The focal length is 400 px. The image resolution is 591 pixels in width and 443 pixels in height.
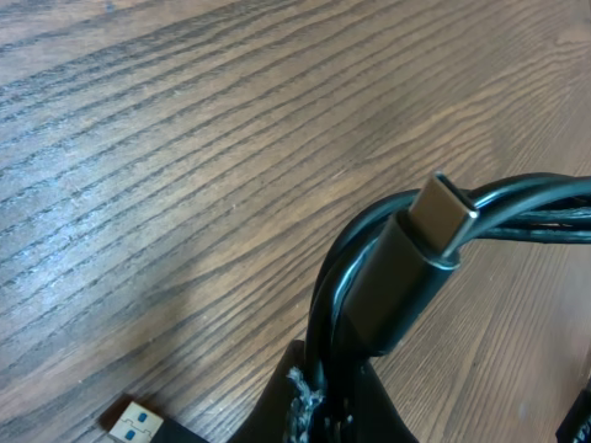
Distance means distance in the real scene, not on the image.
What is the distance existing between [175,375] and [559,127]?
1.685 ft

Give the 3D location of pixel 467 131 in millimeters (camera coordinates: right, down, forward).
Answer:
(140, -74, 314)

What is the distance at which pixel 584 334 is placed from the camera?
0.442 m

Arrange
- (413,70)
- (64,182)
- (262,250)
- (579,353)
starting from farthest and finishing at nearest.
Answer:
(579,353) > (413,70) > (262,250) > (64,182)

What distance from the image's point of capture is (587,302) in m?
0.460

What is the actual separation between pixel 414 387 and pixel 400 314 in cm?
19.3

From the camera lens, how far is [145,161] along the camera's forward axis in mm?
157

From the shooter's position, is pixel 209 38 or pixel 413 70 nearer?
pixel 209 38

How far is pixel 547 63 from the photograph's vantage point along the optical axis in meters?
0.460

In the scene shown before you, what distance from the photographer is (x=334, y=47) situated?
228 mm

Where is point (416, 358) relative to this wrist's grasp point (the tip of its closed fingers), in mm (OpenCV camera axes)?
(67, 52, 147)

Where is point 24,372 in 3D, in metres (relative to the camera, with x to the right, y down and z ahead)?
(-0.081, 0.045, 0.127)

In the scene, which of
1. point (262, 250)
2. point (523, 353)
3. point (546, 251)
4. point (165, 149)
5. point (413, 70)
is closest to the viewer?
point (165, 149)

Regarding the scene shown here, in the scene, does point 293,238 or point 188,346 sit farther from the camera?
point 293,238

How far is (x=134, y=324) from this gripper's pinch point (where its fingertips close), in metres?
0.084

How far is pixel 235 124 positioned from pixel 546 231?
137 mm

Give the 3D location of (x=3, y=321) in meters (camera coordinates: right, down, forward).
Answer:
(-0.086, 0.030, 0.126)

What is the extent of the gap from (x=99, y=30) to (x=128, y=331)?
0.109 m

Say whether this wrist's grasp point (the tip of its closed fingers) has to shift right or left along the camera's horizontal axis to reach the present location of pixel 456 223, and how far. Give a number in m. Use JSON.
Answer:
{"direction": "right", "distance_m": 0.017}

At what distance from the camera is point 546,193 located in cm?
7.6

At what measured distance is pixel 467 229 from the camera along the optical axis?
0.206ft

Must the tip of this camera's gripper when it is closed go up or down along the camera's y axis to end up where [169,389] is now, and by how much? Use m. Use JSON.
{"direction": "down", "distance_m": 0.028}

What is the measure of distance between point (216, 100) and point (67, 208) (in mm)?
74

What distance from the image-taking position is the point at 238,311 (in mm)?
172

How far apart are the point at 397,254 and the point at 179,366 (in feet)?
0.382

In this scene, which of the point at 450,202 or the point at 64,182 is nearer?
the point at 450,202

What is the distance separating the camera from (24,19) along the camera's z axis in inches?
5.44
